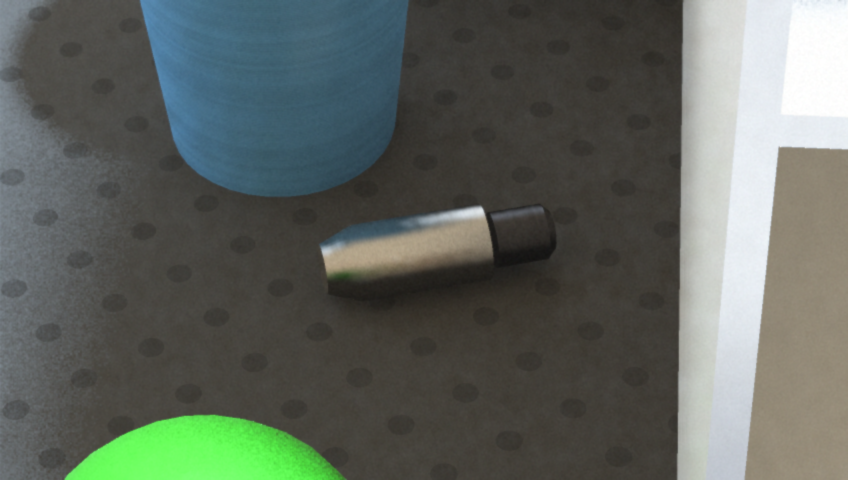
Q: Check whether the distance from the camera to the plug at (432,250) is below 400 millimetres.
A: no
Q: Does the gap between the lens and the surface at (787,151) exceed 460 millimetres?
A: yes
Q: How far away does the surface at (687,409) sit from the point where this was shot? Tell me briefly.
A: 485 millimetres or so.
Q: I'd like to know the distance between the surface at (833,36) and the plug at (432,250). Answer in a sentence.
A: I get 198 millimetres.
